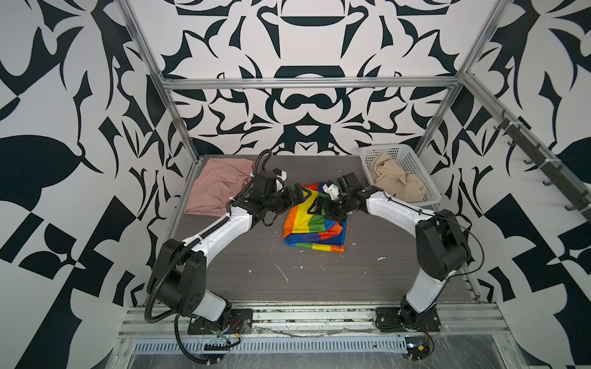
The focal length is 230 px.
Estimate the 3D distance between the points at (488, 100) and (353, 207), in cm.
60.2
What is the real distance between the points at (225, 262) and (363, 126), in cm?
88.6
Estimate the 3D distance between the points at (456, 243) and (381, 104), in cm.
74.4
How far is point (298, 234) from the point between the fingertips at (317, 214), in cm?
10.7
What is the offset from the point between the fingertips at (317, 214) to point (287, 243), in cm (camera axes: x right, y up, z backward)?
-11.8, -11.7, -1.8
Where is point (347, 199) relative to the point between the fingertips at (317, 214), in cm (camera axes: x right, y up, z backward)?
8.8, 7.0, 12.5
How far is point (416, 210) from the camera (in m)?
0.56
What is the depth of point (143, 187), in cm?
87.0
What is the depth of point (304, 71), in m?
0.95
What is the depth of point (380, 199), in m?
0.64
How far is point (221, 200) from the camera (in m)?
1.03
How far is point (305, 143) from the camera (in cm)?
123.2
